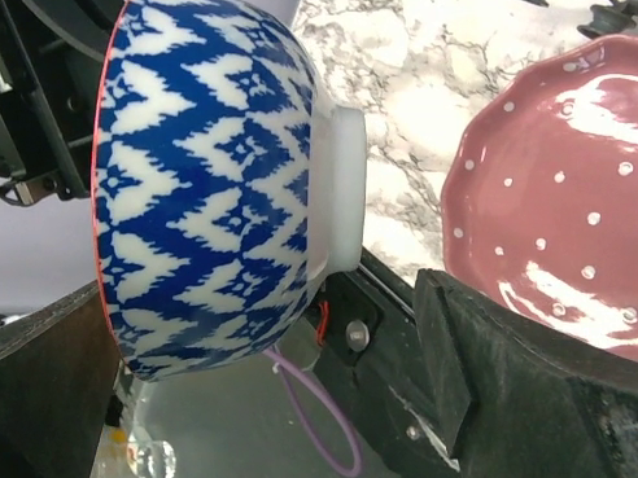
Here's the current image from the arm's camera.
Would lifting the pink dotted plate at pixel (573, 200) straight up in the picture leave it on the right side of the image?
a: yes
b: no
a: yes
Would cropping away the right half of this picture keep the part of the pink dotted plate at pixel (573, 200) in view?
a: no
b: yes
a: no
